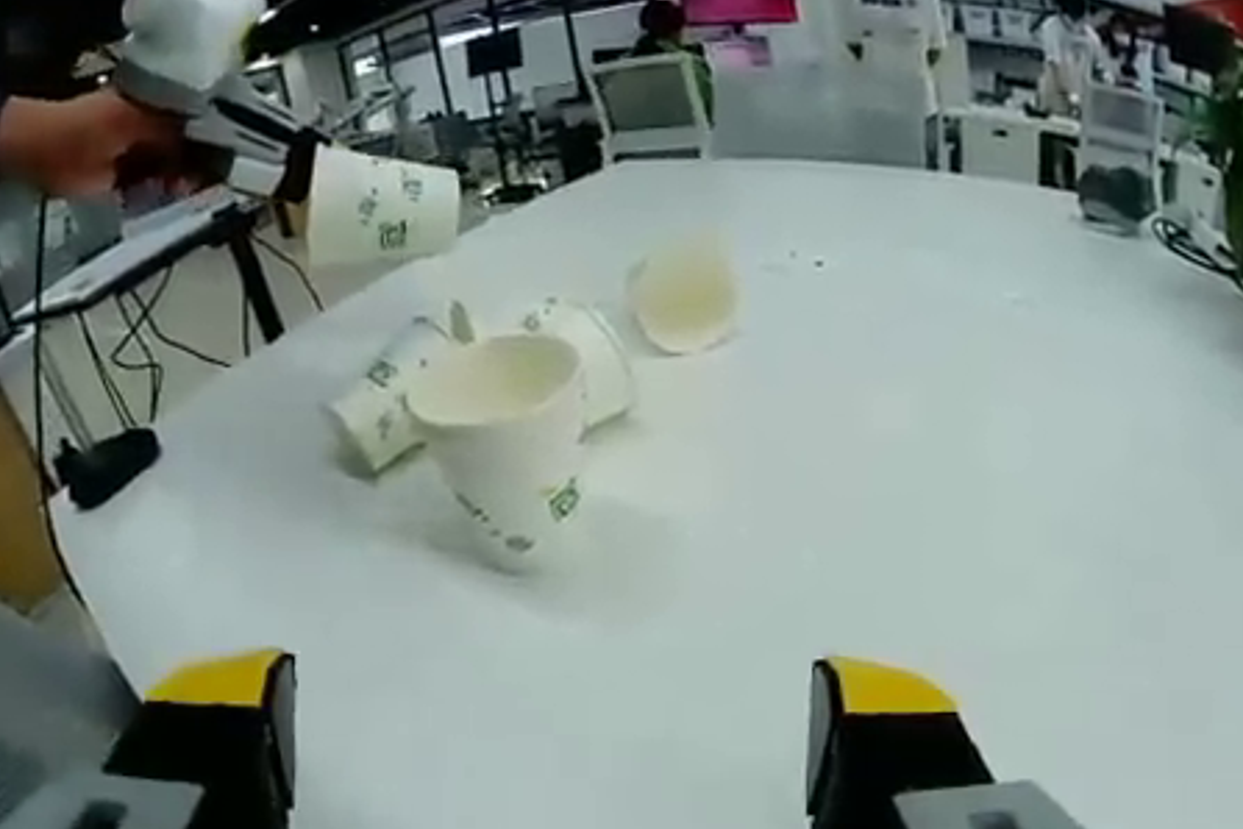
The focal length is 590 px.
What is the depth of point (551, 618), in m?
0.237
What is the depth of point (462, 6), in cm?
482.0
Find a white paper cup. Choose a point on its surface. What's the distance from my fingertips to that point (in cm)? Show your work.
Where the fingertips would meet: pixel (595, 620), depth ≈ 12.8 cm
White paper cup: pixel (685, 299), depth ≈ 40.7 cm
Forward = object depth − fingertip depth = 40.7 − 12.8 = 27.9 cm
Right of the fingertips ≈ 8.7 cm
Down from the fingertips ≈ -11.4 cm
Total distance = √(forward² + right² + down²) = √(27.9² + 8.7² + (-11.4)²) = 31.4 cm
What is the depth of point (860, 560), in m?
0.228
